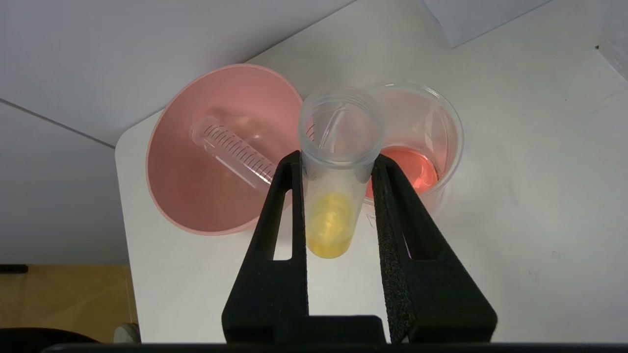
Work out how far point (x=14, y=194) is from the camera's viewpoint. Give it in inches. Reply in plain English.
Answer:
The z-distance from the camera to point (x=14, y=194) is 16.8 in.
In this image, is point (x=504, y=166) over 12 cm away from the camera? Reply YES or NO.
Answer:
YES
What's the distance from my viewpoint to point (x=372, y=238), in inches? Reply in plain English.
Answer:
Point (x=372, y=238) is at a depth of 10.9 in.
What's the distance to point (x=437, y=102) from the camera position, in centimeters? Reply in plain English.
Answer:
Seen from the camera, point (x=437, y=102) lies at a depth of 18.5 cm.
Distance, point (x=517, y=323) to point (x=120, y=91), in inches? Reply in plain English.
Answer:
In the real scene, point (x=517, y=323) and point (x=120, y=91) are separated by 16.9 in, point to point.
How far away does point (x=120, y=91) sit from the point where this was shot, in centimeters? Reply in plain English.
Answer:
Looking through the camera, point (x=120, y=91) is about 34.5 cm away.
